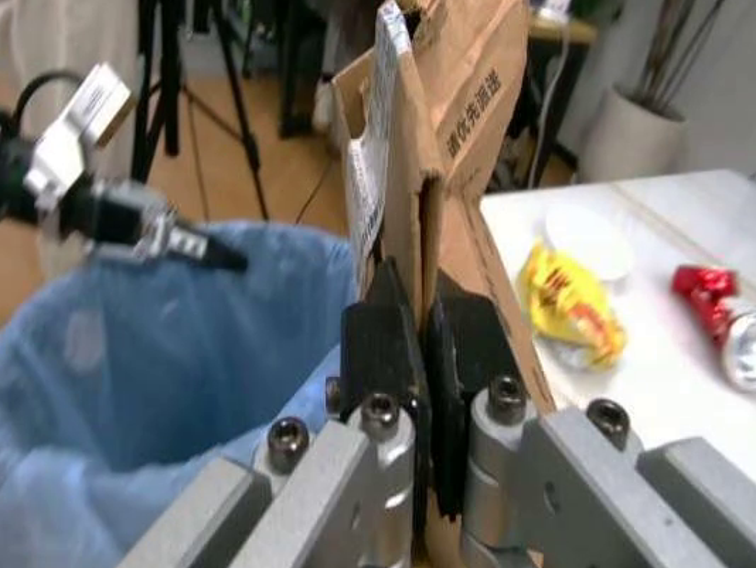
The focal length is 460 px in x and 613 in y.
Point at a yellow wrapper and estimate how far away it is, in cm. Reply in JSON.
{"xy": [568, 308], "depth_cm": 38.8}
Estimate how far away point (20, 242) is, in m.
1.345
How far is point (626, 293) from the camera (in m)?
0.477
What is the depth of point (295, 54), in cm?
198.9
